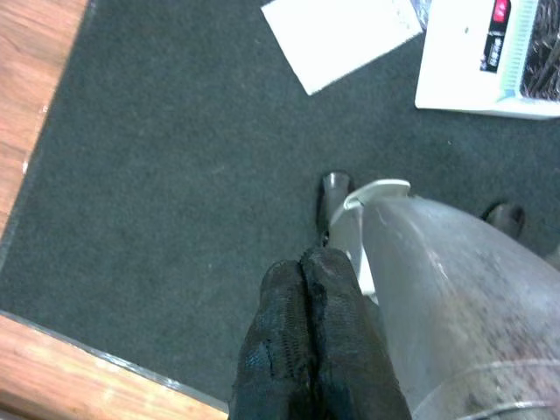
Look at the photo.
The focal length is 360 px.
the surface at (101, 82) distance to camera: 657 mm
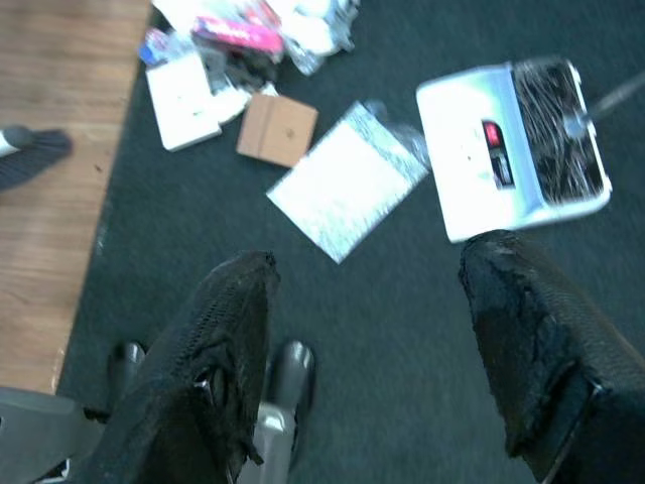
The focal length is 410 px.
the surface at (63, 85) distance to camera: 819 mm
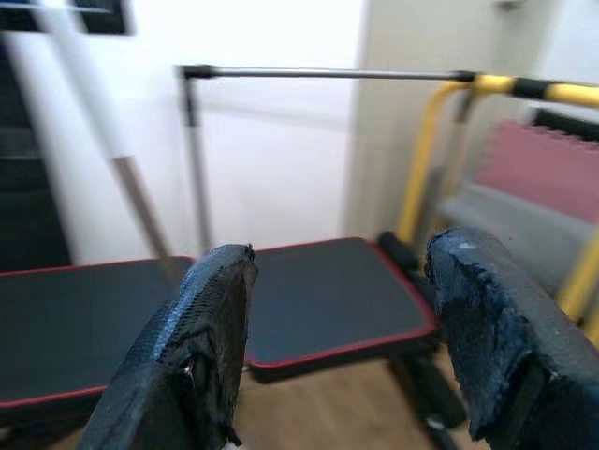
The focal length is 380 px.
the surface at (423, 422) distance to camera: 860 mm
